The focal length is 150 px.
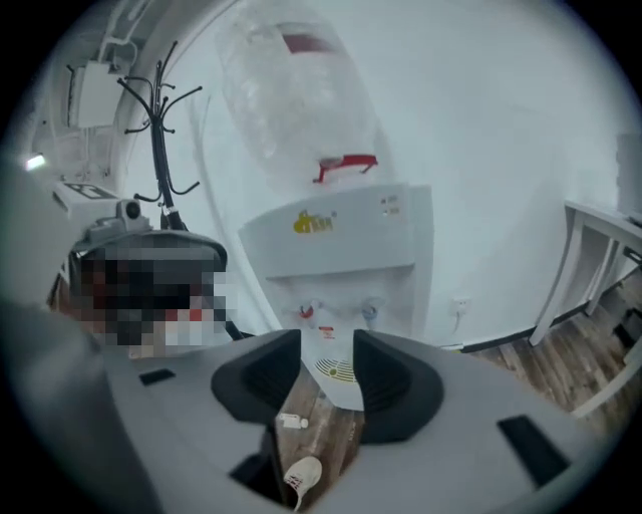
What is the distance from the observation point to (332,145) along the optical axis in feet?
0.696

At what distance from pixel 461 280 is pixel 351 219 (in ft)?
1.323

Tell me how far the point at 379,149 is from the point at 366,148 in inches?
3.80

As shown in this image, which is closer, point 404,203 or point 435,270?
point 404,203

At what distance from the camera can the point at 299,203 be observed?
0.639ft

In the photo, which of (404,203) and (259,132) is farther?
(259,132)

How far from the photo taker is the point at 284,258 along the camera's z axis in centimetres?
24.2

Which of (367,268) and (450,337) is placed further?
(450,337)

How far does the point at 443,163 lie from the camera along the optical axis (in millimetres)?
267

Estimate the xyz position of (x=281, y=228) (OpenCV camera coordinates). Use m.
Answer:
(-0.062, -0.039, 0.219)

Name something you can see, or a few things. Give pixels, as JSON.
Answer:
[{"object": "water dispenser", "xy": [341, 241]}, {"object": "wood floor", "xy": [326, 427]}]

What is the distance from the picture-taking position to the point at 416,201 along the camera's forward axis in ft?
0.517

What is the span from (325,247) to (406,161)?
0.289 metres

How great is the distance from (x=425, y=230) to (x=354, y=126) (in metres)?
0.197

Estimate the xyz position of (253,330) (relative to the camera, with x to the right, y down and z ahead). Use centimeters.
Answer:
(-43.8, 47.9, 84.2)

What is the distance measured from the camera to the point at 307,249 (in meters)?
0.222

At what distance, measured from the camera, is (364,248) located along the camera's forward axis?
0.198 meters

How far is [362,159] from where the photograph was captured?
23.2cm
